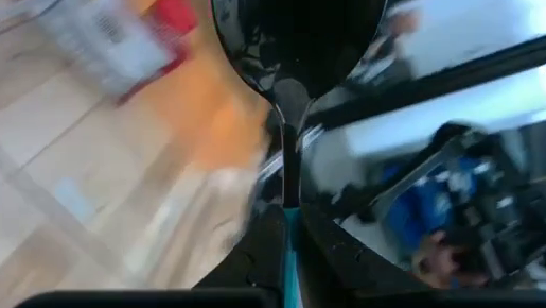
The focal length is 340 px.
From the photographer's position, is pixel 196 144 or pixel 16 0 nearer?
pixel 16 0

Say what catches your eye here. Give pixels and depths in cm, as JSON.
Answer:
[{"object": "spoon", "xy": [293, 82], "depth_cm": 9.5}]

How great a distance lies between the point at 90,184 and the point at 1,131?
0.286 feet

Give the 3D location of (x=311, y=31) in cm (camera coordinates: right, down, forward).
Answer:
(1.0, -3.2, 9.2)

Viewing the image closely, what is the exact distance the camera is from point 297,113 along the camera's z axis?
96mm

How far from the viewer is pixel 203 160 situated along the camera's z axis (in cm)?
50.1

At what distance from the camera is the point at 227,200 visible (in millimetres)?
531

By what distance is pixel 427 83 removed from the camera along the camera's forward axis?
595 millimetres

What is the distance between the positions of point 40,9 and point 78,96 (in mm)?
83

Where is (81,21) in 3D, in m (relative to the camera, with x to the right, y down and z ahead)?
(-0.172, -0.118, 0.301)

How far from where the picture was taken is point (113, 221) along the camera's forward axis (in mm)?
341

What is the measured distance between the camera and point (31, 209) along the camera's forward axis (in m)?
0.274

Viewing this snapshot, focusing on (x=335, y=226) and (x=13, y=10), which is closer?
(x=335, y=226)

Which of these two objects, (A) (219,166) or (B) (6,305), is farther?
(A) (219,166)

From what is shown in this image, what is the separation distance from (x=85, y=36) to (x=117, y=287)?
0.783ft

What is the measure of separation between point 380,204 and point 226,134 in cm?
40.2

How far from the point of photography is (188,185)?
1.503 feet

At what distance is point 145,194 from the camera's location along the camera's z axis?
1.270 feet
